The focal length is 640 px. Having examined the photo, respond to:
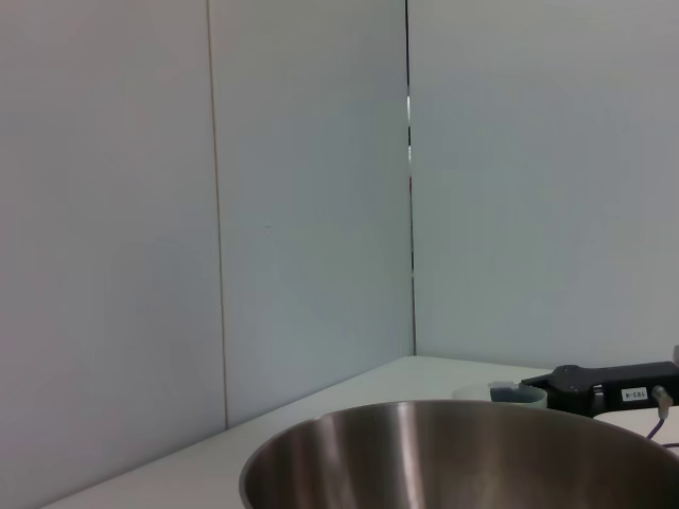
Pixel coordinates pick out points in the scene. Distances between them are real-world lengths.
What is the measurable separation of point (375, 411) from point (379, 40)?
64.2 cm

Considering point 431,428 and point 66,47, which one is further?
point 66,47

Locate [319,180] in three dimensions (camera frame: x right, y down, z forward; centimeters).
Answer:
(-1.5, -9.5, 79.9)

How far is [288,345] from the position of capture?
74.7cm

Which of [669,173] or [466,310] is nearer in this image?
[669,173]

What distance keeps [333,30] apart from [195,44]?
0.808 feet

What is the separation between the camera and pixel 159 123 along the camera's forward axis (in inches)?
23.61

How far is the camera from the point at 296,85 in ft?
2.504

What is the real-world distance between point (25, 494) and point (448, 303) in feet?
2.047

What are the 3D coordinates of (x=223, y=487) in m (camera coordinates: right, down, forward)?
(-0.087, 0.185, 0.523)

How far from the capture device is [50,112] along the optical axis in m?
0.513

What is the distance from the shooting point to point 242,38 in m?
0.690

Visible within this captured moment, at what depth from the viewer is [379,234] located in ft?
2.994

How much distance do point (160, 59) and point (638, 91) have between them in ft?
1.821

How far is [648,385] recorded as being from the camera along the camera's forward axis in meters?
0.461

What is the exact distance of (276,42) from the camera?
28.94 inches

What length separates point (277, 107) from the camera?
73.6 cm

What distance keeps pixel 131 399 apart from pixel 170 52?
0.321 metres

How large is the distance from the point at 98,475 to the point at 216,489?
0.106 meters

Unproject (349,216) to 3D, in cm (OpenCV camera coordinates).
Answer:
(2.3, -5.4, 85.3)

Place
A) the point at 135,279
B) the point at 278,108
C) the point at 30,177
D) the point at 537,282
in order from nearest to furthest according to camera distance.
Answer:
the point at 30,177 < the point at 135,279 < the point at 278,108 < the point at 537,282

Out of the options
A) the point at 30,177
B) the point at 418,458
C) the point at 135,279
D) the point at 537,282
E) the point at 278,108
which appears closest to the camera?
the point at 418,458

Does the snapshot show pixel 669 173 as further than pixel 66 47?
Yes
